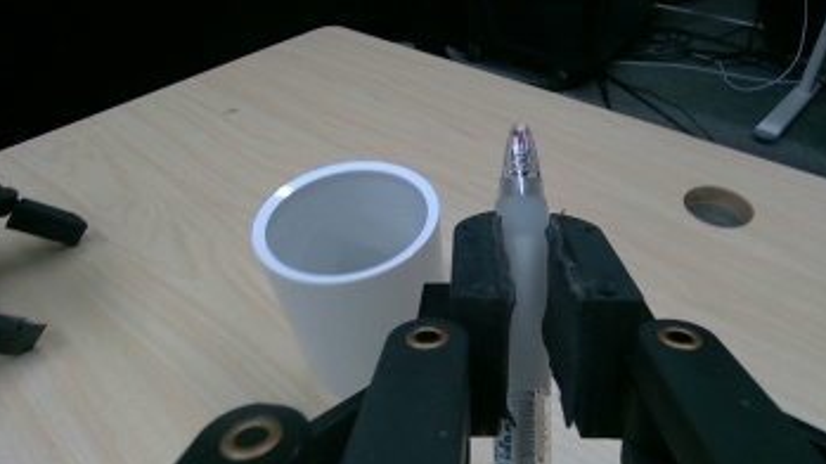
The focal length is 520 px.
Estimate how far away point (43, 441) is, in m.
0.259
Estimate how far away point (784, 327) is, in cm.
29.9
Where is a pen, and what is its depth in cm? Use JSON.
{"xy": [521, 204], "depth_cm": 9.9}
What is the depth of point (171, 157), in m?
0.455
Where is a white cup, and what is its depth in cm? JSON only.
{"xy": [346, 223], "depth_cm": 28.4}
